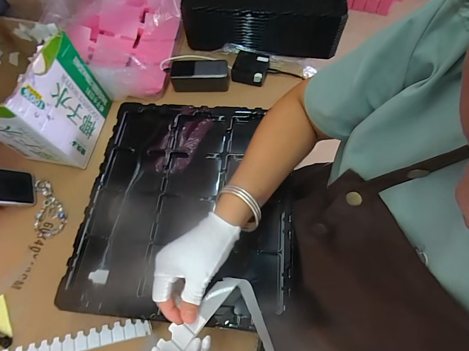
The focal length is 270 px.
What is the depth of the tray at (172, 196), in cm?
46.3
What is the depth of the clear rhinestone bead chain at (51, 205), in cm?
54.3
